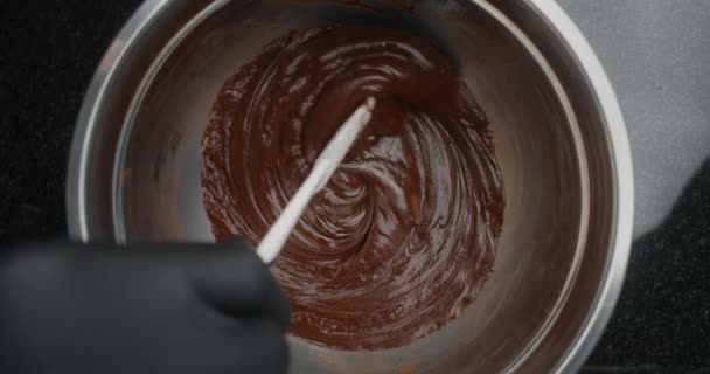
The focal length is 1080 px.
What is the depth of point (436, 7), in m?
0.469
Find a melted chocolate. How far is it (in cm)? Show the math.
Position in the image: (380, 189)
Endpoints: (282, 40), (438, 327)
Apparent span = √((438 − 282)² + (327 − 40)²) = 327 px
Actual span ≈ 15.5 cm
Distance = focal length × actual span ÷ apparent span = 1080 × 15.5 ÷ 327 = 51.2 cm
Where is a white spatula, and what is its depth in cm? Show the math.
Position in the image: (315, 181)
Endpoints: (262, 258), (373, 98)
Apparent span = √((373 − 262)² + (258 − 98)²) = 195 px
Actual span ≈ 8.4 cm
Distance = focal length × actual span ÷ apparent span = 1080 × 8.4 ÷ 195 = 46.5 cm
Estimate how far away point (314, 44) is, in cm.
49.7
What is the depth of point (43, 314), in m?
0.382
